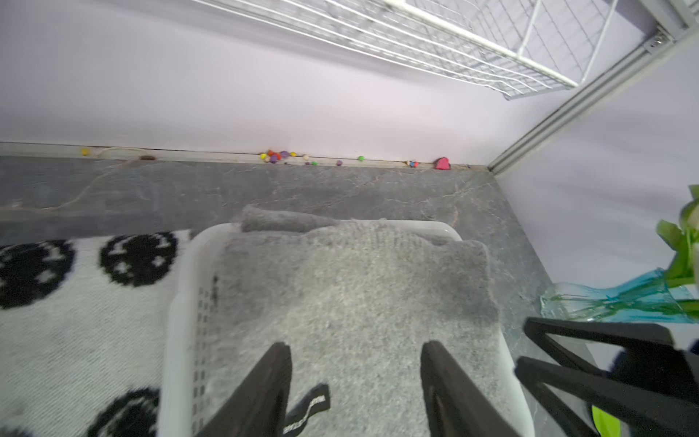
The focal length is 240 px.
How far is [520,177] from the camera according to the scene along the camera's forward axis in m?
0.663

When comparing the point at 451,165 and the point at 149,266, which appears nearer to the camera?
the point at 149,266

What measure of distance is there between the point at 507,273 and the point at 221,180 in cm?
58.7

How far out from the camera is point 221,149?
1.291ft

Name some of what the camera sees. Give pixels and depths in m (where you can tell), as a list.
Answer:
- grey folded scarf [359,295]: 0.237 m
- black-and-white patterned cloth [75,303]: 0.214 m
- whitish plastic basket [181,303]

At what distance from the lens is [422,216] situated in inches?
19.86

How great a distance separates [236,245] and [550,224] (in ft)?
2.384

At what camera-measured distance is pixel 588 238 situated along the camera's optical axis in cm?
55.3

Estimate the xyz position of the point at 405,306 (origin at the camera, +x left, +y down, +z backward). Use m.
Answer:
(-0.059, 0.092, -0.261)

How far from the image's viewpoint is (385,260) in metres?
0.250

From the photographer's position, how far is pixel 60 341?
0.201 meters

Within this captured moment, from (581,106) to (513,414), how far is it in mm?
591

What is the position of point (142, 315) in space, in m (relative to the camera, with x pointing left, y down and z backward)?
(0.195, 0.088, -0.230)

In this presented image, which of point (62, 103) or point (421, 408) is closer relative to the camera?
point (421, 408)

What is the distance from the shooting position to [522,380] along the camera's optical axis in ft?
0.515

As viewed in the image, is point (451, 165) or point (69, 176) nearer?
point (69, 176)

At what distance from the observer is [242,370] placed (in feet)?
0.594

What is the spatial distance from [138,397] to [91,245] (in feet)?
0.453
